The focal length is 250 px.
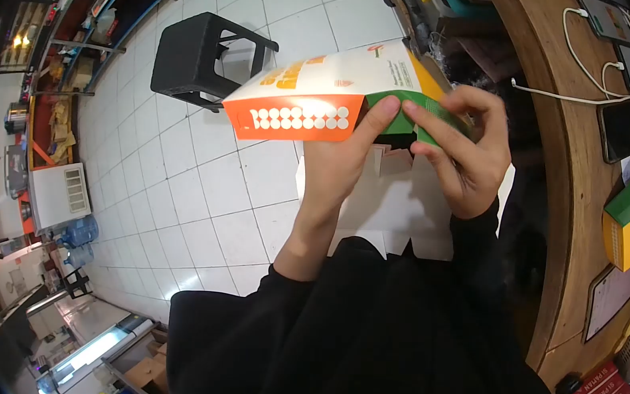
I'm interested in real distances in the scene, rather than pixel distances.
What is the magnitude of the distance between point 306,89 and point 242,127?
59mm

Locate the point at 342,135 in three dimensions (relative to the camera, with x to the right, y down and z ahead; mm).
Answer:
(20, -44, 173)

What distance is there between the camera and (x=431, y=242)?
344 millimetres

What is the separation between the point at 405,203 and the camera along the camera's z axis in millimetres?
347

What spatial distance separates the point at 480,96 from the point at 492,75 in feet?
2.052

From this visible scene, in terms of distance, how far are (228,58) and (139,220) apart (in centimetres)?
134.0

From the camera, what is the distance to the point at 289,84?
167 millimetres

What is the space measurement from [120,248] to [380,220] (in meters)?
2.264

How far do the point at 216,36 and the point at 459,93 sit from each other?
826 mm

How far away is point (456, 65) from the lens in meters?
0.571

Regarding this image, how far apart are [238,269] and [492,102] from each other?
4.678 feet

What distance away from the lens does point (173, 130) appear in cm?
126.2

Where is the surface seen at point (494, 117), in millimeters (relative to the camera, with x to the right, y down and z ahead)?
(117, -52, 122)

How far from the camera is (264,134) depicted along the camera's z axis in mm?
182

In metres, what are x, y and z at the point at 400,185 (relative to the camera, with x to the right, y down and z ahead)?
(0.125, -0.016, 0.343)

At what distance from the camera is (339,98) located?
6.42 inches

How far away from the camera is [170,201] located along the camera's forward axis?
4.484 ft

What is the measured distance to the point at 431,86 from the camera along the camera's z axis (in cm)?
16.5
